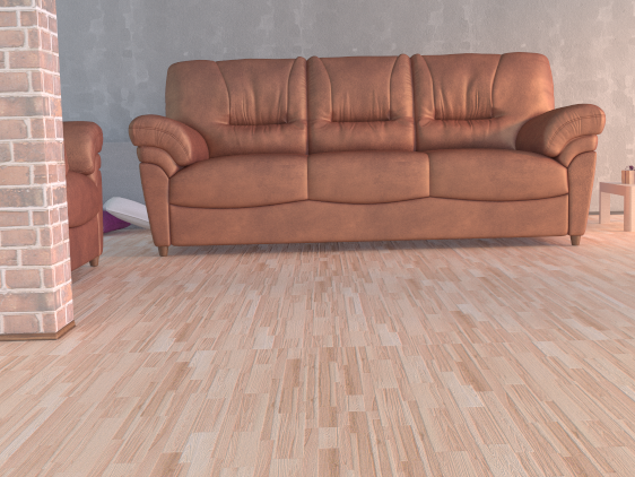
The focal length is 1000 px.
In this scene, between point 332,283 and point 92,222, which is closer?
point 332,283

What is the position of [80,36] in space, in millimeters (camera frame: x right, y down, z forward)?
(-1466, -1249, 6257)

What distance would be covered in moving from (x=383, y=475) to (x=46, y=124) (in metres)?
1.57

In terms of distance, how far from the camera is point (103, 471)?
5.31 ft

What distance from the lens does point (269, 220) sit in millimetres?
4619

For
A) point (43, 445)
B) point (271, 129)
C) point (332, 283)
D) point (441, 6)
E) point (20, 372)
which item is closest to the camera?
point (43, 445)

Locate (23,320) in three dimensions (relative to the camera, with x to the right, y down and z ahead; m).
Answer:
(-0.80, 0.22, 2.73)

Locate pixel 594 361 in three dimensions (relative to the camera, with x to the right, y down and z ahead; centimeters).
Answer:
(64, 28, 230)

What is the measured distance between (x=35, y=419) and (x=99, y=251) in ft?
7.96

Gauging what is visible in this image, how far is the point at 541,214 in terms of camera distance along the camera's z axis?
4.61 meters

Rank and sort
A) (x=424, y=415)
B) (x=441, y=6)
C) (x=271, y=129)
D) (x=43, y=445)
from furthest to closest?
(x=441, y=6), (x=271, y=129), (x=424, y=415), (x=43, y=445)

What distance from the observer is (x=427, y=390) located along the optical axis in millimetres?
2075

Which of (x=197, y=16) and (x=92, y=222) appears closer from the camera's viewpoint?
(x=92, y=222)

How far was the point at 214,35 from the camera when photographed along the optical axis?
6.26m

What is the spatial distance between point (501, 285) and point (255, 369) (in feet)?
4.67

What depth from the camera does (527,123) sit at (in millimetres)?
5156

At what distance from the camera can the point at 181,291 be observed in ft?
11.7

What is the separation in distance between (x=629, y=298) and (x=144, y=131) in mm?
2376

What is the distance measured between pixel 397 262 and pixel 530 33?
2663mm

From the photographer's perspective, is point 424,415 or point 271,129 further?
point 271,129

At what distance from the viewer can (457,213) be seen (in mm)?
4614

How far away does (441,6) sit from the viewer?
20.5 feet

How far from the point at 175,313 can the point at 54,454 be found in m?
1.39
